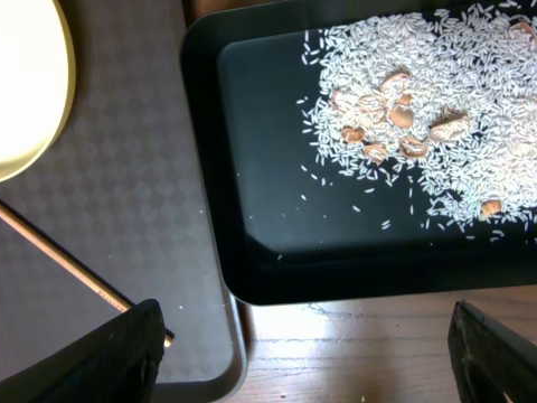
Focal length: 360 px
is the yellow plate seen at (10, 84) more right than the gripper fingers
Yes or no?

No

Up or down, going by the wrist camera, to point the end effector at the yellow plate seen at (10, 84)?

Up

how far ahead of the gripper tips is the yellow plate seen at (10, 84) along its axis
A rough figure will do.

20 cm

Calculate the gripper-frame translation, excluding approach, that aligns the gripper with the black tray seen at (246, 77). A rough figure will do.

4 cm left and 4 cm up

